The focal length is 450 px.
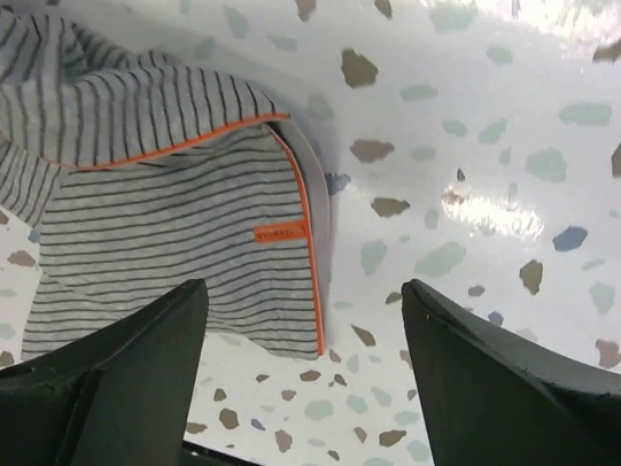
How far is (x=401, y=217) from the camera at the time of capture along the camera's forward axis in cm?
23.4

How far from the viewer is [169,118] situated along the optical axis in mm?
197

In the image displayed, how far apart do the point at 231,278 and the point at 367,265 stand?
0.075 metres

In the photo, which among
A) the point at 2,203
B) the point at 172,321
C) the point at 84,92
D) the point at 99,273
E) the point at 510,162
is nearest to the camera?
the point at 172,321

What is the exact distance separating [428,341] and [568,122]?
14.3 centimetres

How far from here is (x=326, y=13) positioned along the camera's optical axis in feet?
0.669

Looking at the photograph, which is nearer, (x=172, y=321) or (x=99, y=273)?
(x=172, y=321)

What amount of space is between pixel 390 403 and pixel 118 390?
0.230 metres

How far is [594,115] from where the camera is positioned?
0.200m

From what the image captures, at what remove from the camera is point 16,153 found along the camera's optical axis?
0.246 m

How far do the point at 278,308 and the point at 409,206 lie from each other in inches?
3.70

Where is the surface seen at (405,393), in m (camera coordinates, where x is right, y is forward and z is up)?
(0.058, 0.276, -0.098)

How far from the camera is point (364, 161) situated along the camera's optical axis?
0.744ft

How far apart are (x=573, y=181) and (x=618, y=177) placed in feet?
0.062

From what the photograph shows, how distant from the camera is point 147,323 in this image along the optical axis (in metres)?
0.102

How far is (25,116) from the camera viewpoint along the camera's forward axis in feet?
0.642

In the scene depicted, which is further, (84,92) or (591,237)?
(591,237)

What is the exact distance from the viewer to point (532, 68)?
7.77 inches

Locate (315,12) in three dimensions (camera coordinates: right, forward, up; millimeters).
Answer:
(2, 205, 100)

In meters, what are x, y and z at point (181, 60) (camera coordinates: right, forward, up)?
(-0.064, 0.224, 0.086)

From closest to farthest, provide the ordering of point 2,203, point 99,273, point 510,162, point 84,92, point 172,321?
point 172,321
point 84,92
point 510,162
point 99,273
point 2,203

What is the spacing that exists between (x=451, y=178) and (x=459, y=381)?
0.145 meters

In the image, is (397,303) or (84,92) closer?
(84,92)
